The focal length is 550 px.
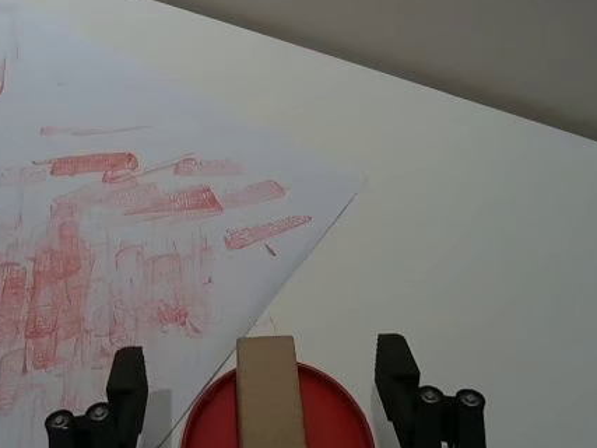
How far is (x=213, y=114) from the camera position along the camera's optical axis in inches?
11.85

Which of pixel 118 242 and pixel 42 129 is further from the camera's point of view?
pixel 42 129

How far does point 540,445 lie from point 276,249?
0.415 ft

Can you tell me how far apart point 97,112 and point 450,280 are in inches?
7.95

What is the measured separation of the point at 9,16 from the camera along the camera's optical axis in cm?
33.9

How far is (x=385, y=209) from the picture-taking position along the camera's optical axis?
0.267 m

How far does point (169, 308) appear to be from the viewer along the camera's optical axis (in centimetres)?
22.8

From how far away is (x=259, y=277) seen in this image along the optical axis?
0.241 meters

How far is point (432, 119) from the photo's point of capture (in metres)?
0.303

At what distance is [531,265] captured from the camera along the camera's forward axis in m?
0.253

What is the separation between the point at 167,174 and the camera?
27.2cm

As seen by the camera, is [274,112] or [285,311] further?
[274,112]

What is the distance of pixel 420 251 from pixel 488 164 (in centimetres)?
6.6

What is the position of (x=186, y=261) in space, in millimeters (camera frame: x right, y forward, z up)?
(-50, 242, -17)

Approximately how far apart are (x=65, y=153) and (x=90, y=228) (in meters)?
0.053

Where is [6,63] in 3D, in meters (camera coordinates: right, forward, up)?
(-0.175, 0.312, 0.096)

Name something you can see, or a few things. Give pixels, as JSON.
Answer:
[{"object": "stamp", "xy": [270, 401]}]
